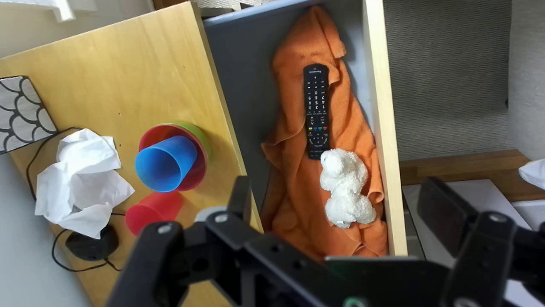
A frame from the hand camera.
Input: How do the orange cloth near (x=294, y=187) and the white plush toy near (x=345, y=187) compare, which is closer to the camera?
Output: The white plush toy.
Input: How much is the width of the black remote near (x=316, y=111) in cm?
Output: About 5.1 centimeters.
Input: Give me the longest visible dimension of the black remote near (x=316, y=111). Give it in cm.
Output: About 21.1 centimeters.
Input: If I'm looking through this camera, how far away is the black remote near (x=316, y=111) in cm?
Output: About 67.8 centimeters.
